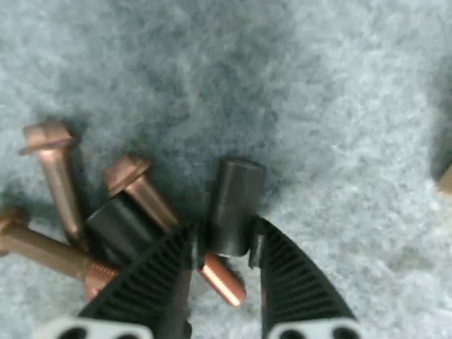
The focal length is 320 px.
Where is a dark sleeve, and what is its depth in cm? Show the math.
Pixel: (234, 201)
Opposite edges: (221, 255), (245, 159)
Size in the image = sqrt((245 - 221)**2 + (255 - 159)**2) = 99 px
True size ~ 3.5 cm
Distance = focal length * true size / size in the image = 320 * 3.5 / 99 = 11.3 cm
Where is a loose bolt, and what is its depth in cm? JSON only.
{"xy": [57, 177], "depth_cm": 11.5}
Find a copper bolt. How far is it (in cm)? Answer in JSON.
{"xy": [145, 191], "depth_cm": 11.4}
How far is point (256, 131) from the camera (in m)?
0.121
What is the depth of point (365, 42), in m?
0.116
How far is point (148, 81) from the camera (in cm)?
11.8
